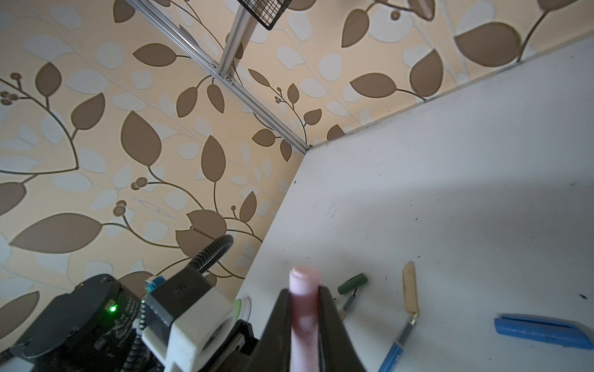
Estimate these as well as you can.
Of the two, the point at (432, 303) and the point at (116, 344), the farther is the point at (432, 303).
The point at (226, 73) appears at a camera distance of 73.3 cm.
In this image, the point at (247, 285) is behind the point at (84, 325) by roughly 50.1 cm.
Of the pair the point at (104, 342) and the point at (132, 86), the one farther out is the point at (132, 86).
